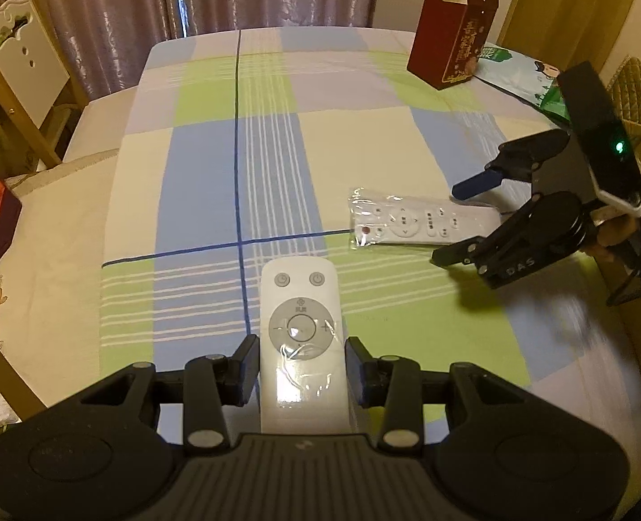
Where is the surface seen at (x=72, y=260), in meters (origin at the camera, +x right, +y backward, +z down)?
(-0.491, -0.531, 0.000)

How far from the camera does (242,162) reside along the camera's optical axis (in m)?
0.320

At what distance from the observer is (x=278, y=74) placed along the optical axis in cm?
40.9

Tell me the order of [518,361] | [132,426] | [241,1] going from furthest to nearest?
[241,1] → [518,361] → [132,426]

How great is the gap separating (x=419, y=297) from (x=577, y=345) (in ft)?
0.598

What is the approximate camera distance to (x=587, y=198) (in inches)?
6.29

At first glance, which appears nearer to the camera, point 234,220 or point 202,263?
point 202,263

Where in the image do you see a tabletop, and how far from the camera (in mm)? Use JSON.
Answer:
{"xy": [204, 165], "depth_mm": 315}

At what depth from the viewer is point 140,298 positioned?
0.242 metres

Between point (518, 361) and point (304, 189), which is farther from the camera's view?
point (304, 189)

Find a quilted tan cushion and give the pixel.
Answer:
(638,96)

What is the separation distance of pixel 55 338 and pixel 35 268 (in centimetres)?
18.4

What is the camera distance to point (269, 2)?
1092mm

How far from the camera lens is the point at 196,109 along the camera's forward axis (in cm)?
35.9

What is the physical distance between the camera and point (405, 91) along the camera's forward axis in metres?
0.416

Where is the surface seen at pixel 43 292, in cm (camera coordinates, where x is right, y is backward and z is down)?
(-54.6, -49.2, 6.3)

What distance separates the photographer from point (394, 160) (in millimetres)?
342

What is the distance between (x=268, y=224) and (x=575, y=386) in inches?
12.93

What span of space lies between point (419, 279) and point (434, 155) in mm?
165
